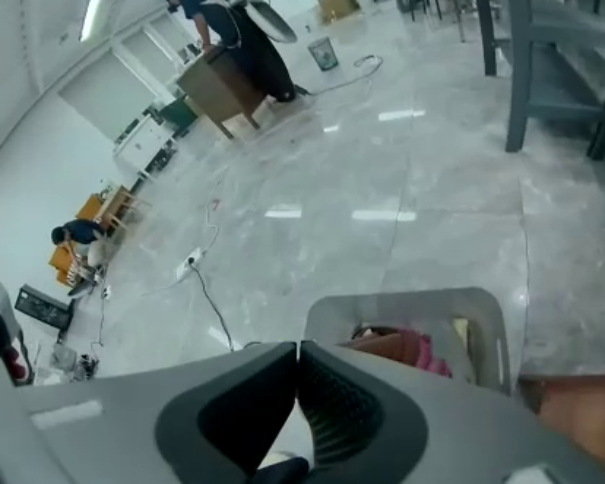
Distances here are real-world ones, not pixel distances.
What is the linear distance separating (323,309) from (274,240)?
554 mm

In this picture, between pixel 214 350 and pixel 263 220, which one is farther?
pixel 263 220

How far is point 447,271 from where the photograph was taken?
570 millimetres

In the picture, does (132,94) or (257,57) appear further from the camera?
(132,94)

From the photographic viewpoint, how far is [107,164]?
3.396 m

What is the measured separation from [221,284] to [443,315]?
0.930 m

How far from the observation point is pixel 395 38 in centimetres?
158.0

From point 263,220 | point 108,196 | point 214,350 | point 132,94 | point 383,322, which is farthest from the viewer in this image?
point 132,94

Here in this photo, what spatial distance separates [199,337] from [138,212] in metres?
2.830

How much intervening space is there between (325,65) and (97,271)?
385.1 cm

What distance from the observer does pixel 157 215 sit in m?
2.167

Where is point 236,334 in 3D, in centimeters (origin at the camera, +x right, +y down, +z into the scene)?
(-27.0, 37.7, 84.7)

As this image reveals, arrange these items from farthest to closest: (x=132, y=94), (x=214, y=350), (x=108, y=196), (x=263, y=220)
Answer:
1. (x=132, y=94)
2. (x=108, y=196)
3. (x=263, y=220)
4. (x=214, y=350)

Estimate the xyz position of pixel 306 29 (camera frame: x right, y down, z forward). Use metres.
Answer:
(0.084, -4.353, 3.456)

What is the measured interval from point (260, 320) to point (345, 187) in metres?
0.652

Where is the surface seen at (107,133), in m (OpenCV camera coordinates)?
(-3.989, -2.180, 3.329)

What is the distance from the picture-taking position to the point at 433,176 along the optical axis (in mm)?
735

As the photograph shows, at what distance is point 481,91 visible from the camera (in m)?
0.786

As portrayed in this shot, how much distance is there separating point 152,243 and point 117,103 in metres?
4.152

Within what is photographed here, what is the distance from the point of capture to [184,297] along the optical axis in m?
1.143

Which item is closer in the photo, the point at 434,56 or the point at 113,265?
the point at 434,56

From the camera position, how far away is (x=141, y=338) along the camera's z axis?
3.934 ft

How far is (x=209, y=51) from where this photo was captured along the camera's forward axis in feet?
4.273
